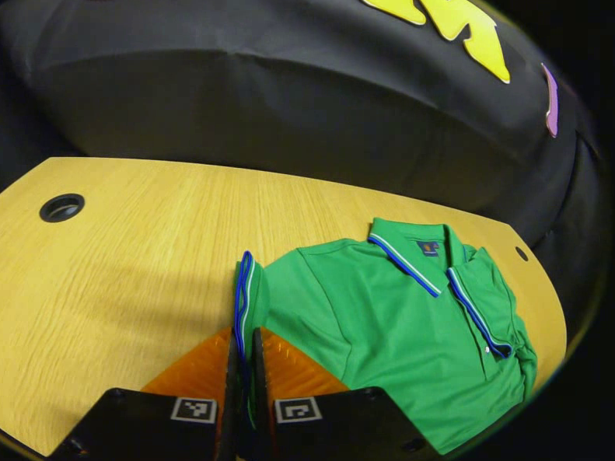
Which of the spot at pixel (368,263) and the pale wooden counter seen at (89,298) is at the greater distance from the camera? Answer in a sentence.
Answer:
For the spot at pixel (368,263) versus the pale wooden counter seen at (89,298), the deeper object is the spot at pixel (368,263).
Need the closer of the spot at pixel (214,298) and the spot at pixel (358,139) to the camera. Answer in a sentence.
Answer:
Of the spot at pixel (214,298) and the spot at pixel (358,139), nearest the camera position is the spot at pixel (214,298).
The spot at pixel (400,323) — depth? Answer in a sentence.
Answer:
The spot at pixel (400,323) lies at roughly 176 millimetres from the camera.
